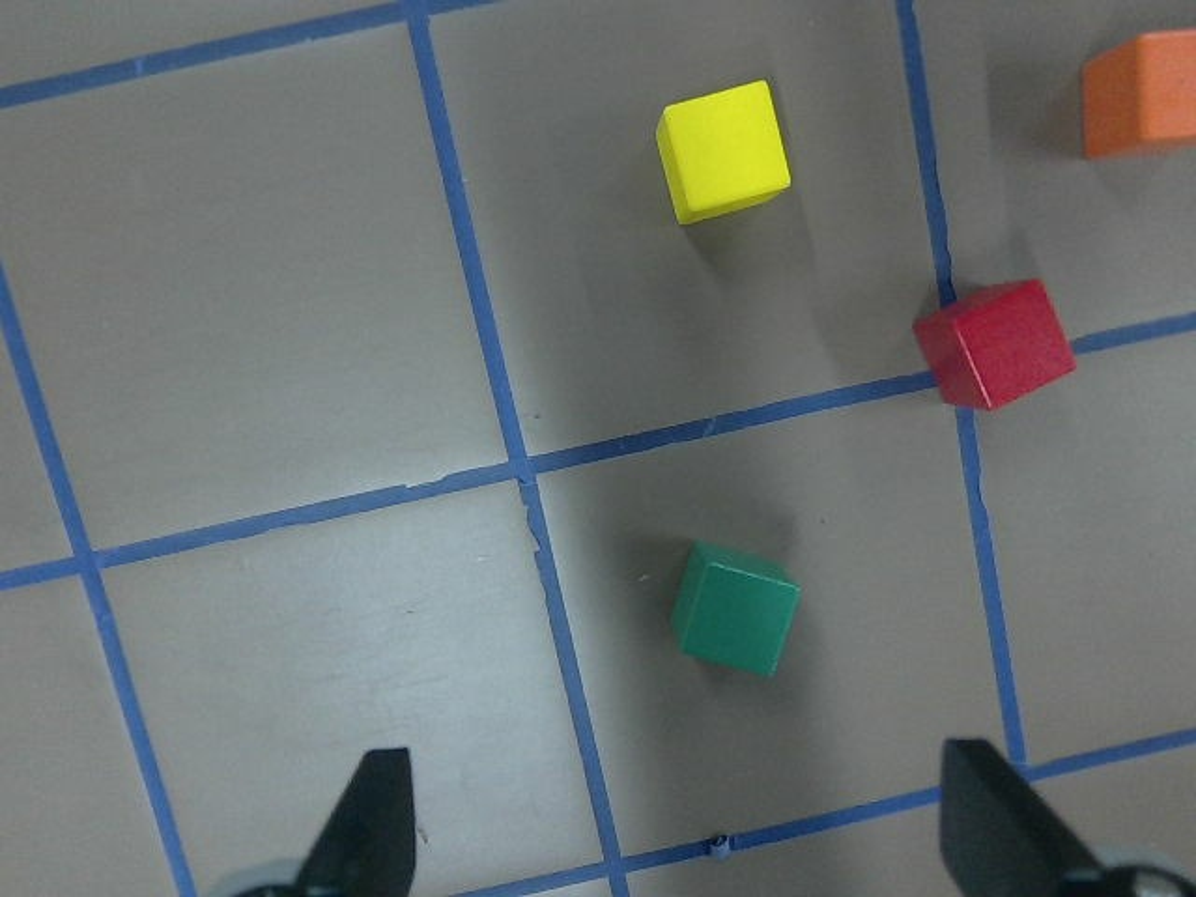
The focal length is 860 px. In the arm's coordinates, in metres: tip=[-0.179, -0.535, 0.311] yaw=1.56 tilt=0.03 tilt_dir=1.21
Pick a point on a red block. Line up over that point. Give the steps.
Red block: pixel (995, 346)
Going straight down, the gripper lands at: (609, 490)
Offset right in the picture: about 0.187 m
Offset up in the picture: about 0.076 m
Picture right, in the arm's axes = (cos(yaw), sin(yaw)) = (cos(1.56), sin(1.56)) = (0.011, 1.000)
Picture up, in the arm's axes = (-sin(yaw), cos(yaw)) = (-1.000, 0.011)
Move = offset right * picture right + offset up * picture up = 0.187 * (0.011, 1.000) + 0.076 * (-1.000, 0.011) = (-0.074, 0.188) m
New position = tip + move = (-0.179, -0.535) + (-0.074, 0.188) = (-0.253, -0.347) m
Length of the move = sqrt((-0.074)^2 + 0.188^2) = 0.202 m
Lined up to begin with (within 0.02 m)? 0.202 >= 0.02, so no
